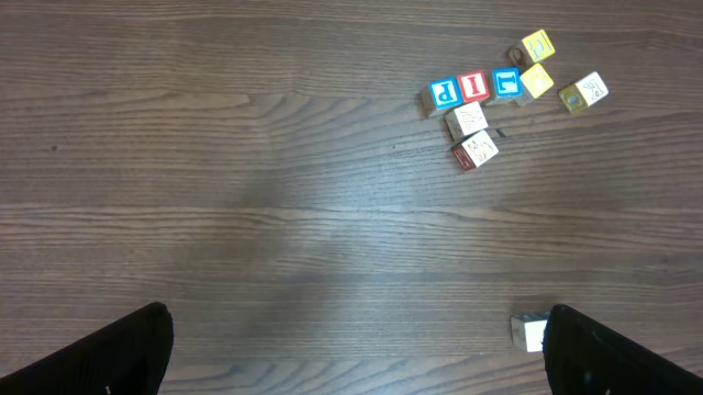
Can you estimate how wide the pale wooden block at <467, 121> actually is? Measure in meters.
Around 0.037 m across.
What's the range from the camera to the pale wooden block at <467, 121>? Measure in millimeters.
Somewhere near 377 mm.
